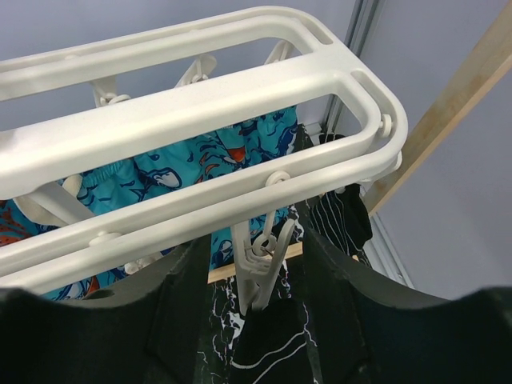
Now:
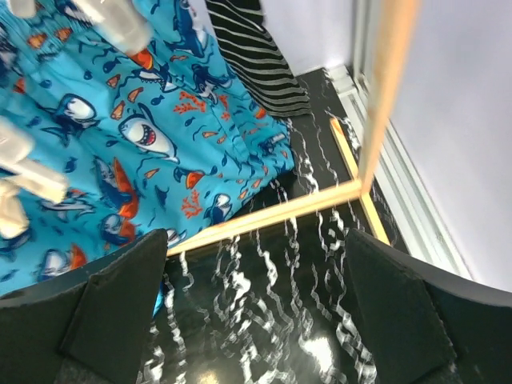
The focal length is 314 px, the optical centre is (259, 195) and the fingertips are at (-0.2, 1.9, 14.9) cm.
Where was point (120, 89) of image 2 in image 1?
[202, 164]
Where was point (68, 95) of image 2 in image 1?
[166, 168]
